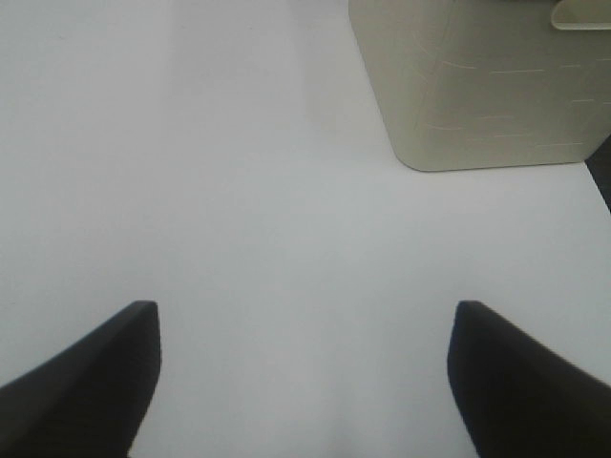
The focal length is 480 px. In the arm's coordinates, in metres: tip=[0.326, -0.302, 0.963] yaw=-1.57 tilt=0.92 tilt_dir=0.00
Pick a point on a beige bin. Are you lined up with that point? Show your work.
Beige bin: at (477, 86)
Where the gripper would land, going straight down: (296, 443)
Error right in the image ≈ 0.136 m
Error up in the image ≈ 0.236 m
Image right, in the arm's axes = (cos(yaw), sin(yaw)) = (cos(-1.57), sin(-1.57)) = (0.001, -1.000)
Image up, in the arm's axes = (-sin(yaw), cos(yaw)) = (1.000, 0.001)
Move = error right * image right + error up * image up = 0.136 * (0.001, -1.000) + 0.236 * (1.000, 0.001) = (0.236, -0.136) m
Target = tip + move = (0.326, -0.302) + (0.236, -0.136) = (0.562, -0.438) m
Length of the move = sqrt(0.236^2 + (-0.136)^2) = 0.272 m
Lined up (within 0.02 m)? 0.272 >= 0.02, so no
